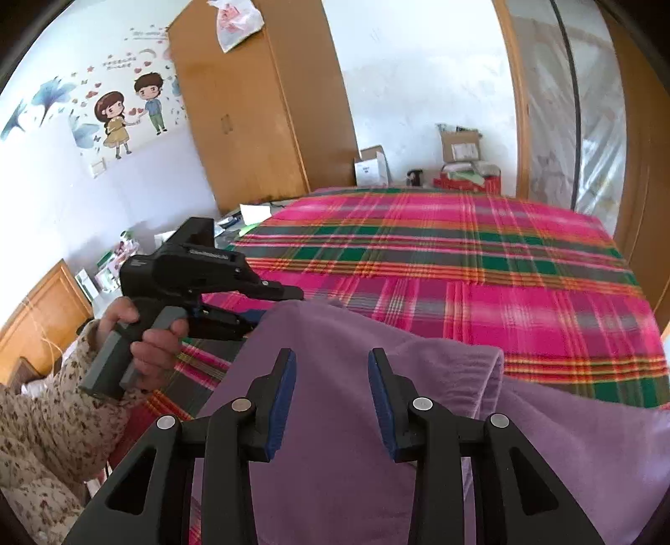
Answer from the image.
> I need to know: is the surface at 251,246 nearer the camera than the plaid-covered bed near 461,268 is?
No.
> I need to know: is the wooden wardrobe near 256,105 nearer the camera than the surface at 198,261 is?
No.
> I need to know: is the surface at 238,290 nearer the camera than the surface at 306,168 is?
Yes.
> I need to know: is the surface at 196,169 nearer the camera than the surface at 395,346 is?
No.
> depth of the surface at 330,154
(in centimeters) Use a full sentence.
The picture puts the surface at 330,154 at a depth of 123.1 centimetres.
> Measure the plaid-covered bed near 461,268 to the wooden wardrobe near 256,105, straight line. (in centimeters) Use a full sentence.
A straight line from the plaid-covered bed near 461,268 to the wooden wardrobe near 256,105 would be 117.1 centimetres long.
